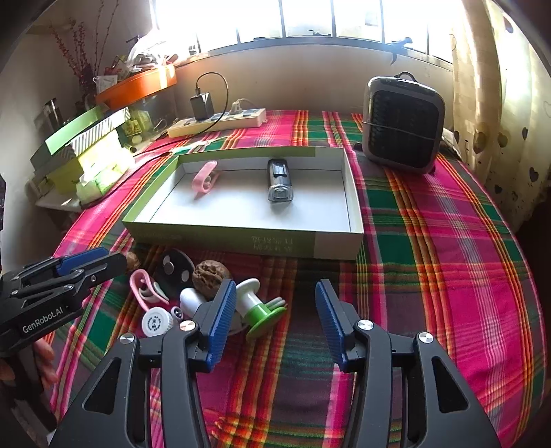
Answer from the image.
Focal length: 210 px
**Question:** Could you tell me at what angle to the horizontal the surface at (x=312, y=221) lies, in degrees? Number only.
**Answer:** 2

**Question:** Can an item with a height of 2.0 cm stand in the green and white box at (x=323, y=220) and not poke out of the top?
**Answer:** Yep.

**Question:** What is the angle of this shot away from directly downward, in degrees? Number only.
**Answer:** 45

